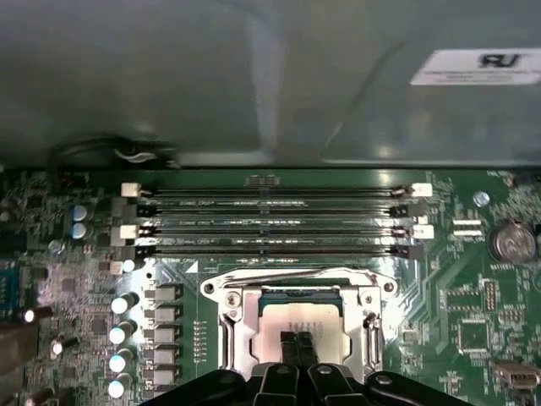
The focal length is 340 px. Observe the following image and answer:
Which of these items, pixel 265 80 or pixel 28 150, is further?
pixel 28 150

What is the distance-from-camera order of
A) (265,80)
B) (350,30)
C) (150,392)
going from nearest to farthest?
(350,30), (265,80), (150,392)

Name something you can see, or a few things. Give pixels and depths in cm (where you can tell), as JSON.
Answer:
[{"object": "thin wire lever", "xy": [287, 274]}, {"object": "silver cpu cover", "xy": [238, 326], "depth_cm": 16.9}]

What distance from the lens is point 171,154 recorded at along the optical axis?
0.170 m

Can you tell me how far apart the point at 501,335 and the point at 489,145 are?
10.4 cm

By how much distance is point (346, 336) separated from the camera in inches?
6.61

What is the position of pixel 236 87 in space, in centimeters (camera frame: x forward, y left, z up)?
(9.2, 0.9, 3.3)

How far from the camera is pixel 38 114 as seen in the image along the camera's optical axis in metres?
0.112

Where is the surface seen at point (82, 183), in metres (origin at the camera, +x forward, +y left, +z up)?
(0.180, 0.101, 0.013)

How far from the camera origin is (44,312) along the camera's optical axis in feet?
0.556

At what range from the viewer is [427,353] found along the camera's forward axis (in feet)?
0.573

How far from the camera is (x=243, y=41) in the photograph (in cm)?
6.9

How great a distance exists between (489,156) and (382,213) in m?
0.057

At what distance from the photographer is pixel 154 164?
17.6 centimetres

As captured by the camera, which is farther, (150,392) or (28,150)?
(150,392)

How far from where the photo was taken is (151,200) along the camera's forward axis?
175 millimetres

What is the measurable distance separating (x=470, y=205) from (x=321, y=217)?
0.082 meters

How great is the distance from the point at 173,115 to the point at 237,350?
11.8 centimetres
